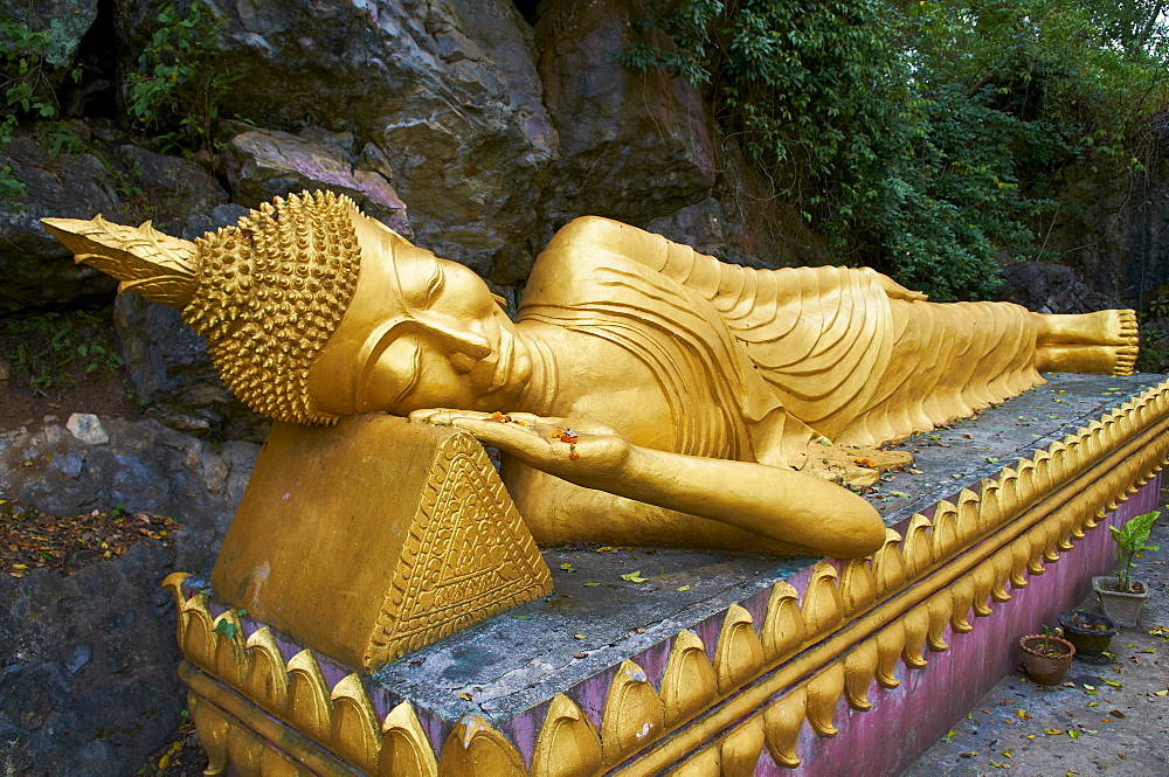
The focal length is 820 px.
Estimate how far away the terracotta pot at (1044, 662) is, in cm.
273.2
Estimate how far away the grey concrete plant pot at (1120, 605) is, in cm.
316.0
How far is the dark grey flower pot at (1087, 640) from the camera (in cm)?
294.5
